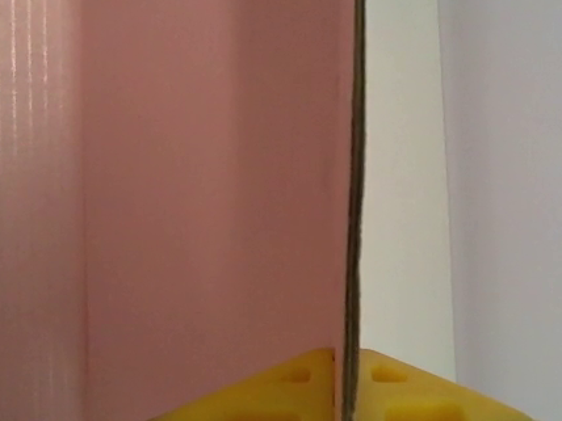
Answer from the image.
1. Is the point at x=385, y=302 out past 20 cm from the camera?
yes
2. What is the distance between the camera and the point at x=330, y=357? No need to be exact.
The depth is 9 cm.
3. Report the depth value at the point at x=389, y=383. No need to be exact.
Roughly 8 cm.
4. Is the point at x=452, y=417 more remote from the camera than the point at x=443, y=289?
no
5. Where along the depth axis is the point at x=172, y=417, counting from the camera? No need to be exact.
Its depth is about 7 cm.
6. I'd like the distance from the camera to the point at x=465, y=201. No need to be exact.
Estimated at 51 cm.
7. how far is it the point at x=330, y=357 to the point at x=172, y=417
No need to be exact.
About 3 cm.
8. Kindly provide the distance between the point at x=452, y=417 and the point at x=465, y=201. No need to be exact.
Roughly 48 cm in a straight line.
